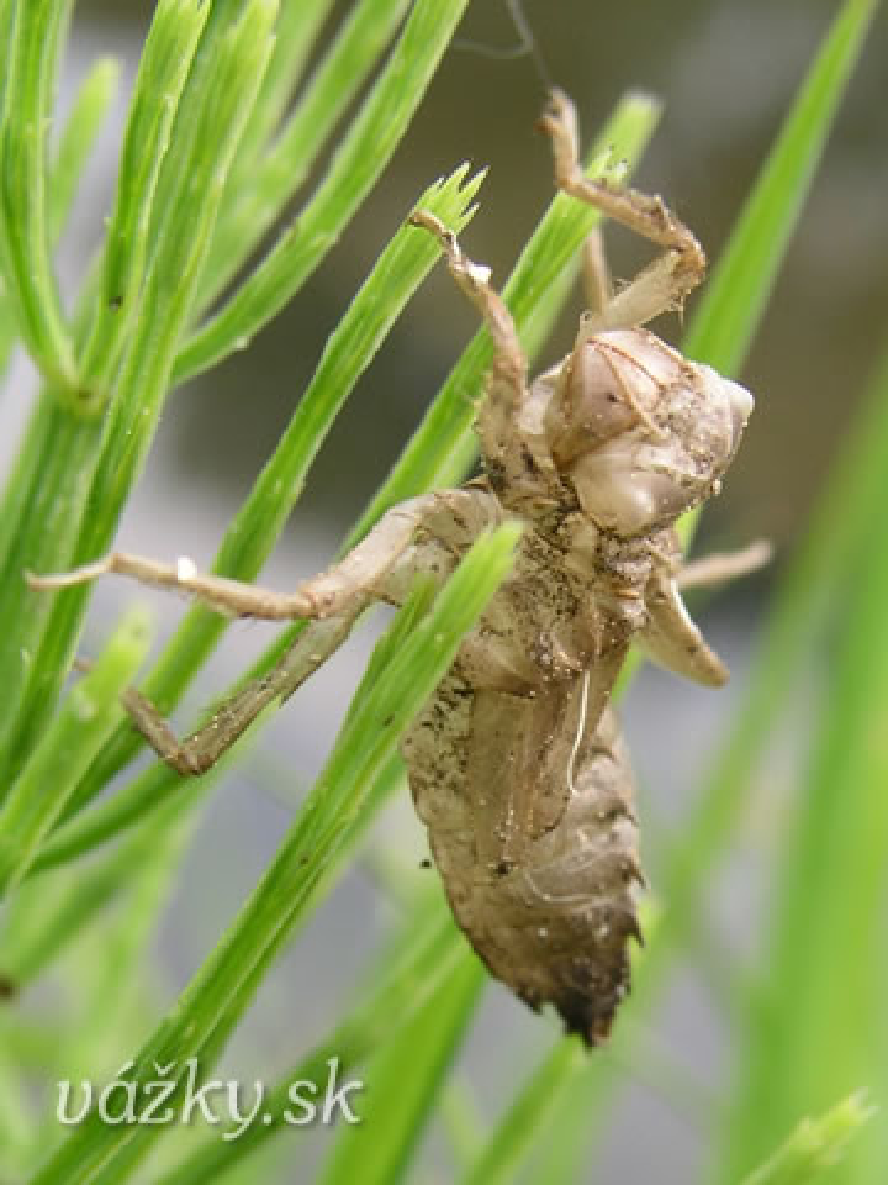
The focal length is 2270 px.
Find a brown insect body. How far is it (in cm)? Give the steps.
Position in the image: (543, 620)
Edge pixels: (469, 939), (566, 102)
Size in the image = √((566 - 469)² + (939 - 102)²) = 843 px
Real size ≈ 2.4 cm
Depth = focal length × real size / size in the image = 2270 × 2.4 / 843 = 6.5 cm
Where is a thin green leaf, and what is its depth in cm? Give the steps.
Position in the image: (410, 472)
Edge pixels: (48, 865), (654, 109)
Size in the image = √((654 - 48)² + (865 - 109)²) = 969 px
Real size ≈ 2.5 cm
Depth = focal length × real size / size in the image = 2270 × 2.5 / 969 = 5.9 cm
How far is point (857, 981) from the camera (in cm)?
7.8
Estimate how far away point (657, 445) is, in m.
0.063
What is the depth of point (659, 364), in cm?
6.3
